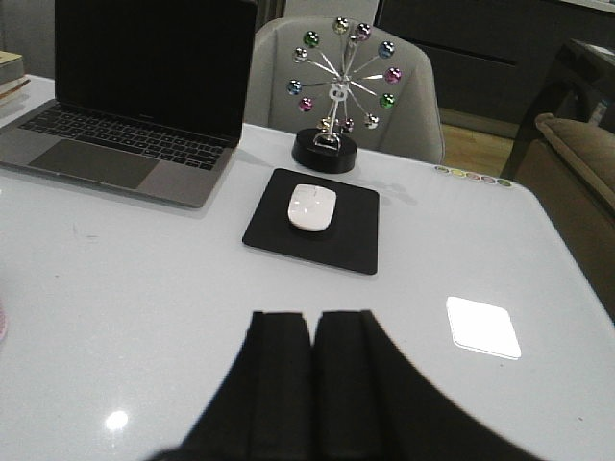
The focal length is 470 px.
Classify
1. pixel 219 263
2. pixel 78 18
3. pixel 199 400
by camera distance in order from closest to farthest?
pixel 199 400 → pixel 219 263 → pixel 78 18

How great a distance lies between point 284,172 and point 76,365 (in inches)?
16.27

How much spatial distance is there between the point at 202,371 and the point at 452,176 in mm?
582

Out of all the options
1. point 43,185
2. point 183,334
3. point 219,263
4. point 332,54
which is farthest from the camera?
point 332,54

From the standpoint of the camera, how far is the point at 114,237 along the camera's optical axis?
1.714 ft

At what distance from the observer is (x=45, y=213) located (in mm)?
534

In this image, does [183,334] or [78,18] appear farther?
[78,18]

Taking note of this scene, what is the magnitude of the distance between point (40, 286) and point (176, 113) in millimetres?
388

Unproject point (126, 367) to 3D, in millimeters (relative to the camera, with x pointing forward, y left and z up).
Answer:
(392, 147, -122)

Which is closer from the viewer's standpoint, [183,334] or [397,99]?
[183,334]

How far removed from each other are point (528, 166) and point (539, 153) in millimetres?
67

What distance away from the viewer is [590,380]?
1.578ft

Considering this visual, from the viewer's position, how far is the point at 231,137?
0.762 m

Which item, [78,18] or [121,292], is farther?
[78,18]

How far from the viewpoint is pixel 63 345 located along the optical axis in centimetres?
39.8

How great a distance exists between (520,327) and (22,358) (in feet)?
1.596

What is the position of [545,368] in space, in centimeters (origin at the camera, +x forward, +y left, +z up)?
(48.3, -24.3, -15.0)

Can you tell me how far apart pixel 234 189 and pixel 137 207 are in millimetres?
135

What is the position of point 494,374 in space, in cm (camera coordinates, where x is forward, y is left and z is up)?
(46.3, -18.4, -15.0)

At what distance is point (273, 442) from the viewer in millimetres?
75

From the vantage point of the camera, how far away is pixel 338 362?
0.317ft

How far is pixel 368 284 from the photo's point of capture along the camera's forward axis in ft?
1.767

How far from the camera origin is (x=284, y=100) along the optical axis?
991 millimetres
